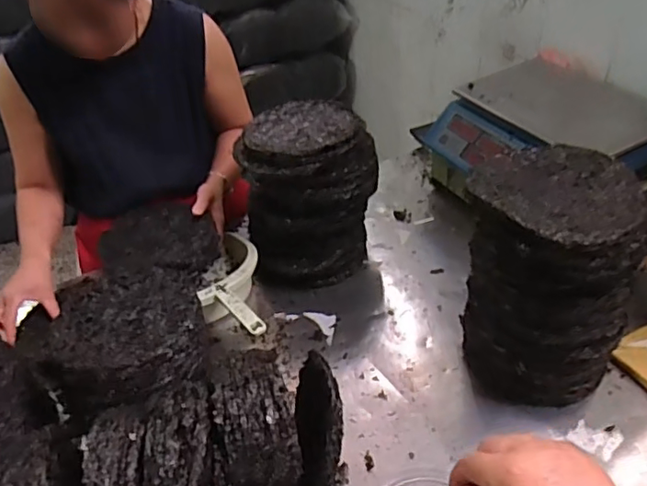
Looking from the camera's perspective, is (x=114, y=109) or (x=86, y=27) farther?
(x=114, y=109)

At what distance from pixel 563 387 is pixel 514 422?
0.082m

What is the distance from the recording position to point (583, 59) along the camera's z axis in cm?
123.2

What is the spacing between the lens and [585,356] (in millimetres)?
723

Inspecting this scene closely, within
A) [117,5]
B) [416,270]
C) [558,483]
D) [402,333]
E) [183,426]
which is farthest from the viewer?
[416,270]

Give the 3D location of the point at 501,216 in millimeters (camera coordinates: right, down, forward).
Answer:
(197, -29, 636)

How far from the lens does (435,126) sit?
44.59 inches

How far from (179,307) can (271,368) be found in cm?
17.7

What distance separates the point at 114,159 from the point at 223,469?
644mm

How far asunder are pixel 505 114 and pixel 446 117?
0.125 metres

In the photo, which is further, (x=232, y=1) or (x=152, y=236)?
(x=232, y=1)

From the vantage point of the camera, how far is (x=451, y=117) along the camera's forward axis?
1.104 metres

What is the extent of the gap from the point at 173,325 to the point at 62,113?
49.7 cm

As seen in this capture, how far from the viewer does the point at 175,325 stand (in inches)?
28.51

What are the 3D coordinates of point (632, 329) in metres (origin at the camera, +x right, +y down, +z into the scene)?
(0.495, 0.138, 0.926)

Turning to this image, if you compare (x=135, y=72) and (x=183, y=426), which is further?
(x=135, y=72)

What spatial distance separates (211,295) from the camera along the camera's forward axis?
90.7 centimetres

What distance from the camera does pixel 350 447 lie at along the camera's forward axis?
774 millimetres

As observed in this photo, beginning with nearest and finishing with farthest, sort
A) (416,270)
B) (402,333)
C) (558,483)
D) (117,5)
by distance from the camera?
1. (558,483)
2. (117,5)
3. (402,333)
4. (416,270)

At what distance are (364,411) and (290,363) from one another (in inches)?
5.74

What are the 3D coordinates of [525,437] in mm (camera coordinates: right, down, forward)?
(137, 132, 391)

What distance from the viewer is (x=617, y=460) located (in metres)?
0.735

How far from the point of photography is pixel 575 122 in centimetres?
112.8
